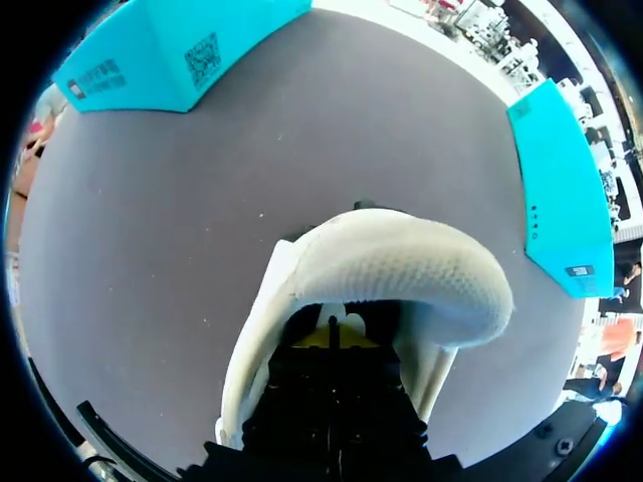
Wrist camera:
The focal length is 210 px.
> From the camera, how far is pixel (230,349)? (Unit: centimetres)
approx. 12.2 centimetres
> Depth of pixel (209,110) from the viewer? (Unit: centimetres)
approx. 13.6 centimetres
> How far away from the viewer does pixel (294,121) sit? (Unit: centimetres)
approx. 15.0 centimetres
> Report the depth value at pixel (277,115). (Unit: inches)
approx. 5.8 inches
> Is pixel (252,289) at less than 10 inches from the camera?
yes
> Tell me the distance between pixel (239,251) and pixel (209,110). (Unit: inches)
approx. 5.3 inches
